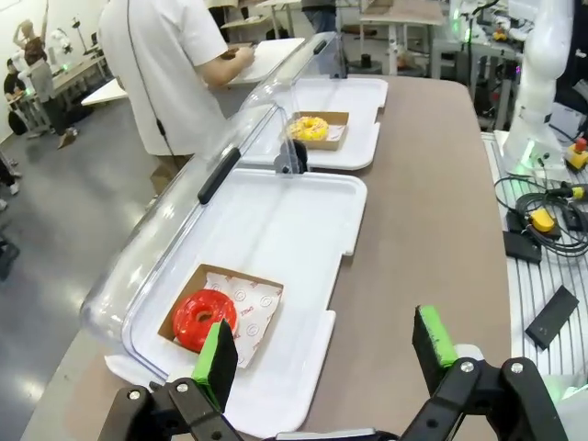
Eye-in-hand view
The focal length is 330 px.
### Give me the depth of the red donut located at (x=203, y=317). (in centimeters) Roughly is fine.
43 centimeters.

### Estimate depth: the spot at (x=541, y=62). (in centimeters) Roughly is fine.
58 centimeters.

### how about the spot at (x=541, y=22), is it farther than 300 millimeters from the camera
Yes.

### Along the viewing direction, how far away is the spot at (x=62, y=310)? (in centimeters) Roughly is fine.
162 centimeters.

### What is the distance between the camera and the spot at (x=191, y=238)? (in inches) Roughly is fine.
23 inches.

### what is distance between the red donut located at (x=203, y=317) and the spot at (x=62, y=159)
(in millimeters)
3754 millimeters.

